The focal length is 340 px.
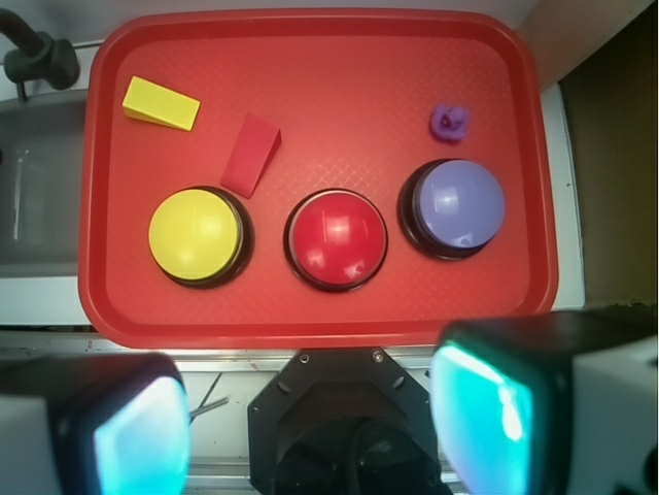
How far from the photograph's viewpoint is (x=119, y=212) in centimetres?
29.3

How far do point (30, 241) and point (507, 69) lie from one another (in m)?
0.475

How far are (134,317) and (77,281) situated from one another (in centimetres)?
5.5

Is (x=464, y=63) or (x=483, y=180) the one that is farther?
(x=464, y=63)

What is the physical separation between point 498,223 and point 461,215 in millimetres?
31

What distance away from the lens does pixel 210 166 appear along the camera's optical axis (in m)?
0.297

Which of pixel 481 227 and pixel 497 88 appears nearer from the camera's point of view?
pixel 481 227

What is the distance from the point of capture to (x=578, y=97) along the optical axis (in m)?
0.300

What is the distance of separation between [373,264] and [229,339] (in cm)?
13.2

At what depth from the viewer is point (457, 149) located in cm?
30.1

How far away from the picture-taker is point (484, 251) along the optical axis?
11.61 inches

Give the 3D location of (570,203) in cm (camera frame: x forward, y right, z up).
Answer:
(30.8, 24.6, 4.6)

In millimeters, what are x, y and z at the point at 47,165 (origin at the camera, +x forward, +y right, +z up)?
(302, -250, 82)

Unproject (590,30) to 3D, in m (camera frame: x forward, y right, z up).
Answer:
(0.228, 0.212, 0.169)

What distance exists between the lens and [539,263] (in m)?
0.288

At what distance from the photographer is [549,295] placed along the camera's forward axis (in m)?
0.281

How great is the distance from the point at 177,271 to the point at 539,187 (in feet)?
1.032

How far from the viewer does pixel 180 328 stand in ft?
0.938

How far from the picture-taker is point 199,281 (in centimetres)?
27.0

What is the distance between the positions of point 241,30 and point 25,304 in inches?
12.61

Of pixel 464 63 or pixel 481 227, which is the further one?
pixel 464 63
